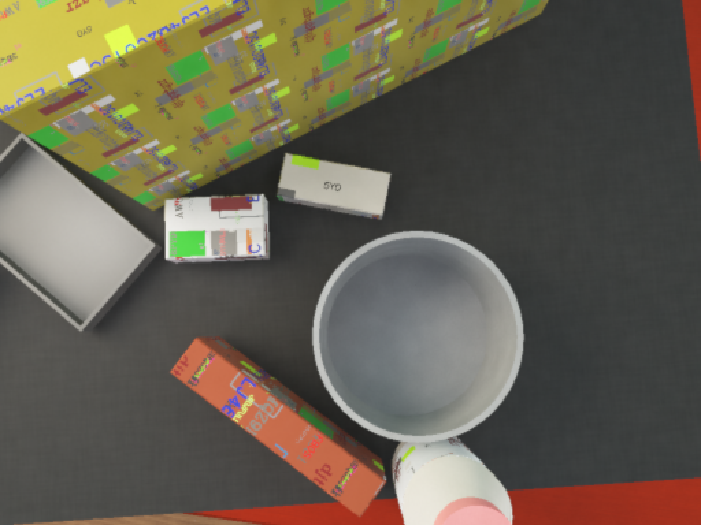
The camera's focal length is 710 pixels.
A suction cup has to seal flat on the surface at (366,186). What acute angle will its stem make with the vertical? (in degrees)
approx. 0 degrees
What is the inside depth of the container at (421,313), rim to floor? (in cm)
approx. 6.6 cm
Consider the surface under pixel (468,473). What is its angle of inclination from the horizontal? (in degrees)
approx. 72 degrees
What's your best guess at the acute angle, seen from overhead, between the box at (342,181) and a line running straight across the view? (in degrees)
approx. 11 degrees
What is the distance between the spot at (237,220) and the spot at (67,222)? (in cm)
approx. 10.3 cm
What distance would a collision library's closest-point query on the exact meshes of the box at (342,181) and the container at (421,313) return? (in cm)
approx. 1.9 cm
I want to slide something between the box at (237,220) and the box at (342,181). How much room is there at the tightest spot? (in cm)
approx. 0.7 cm
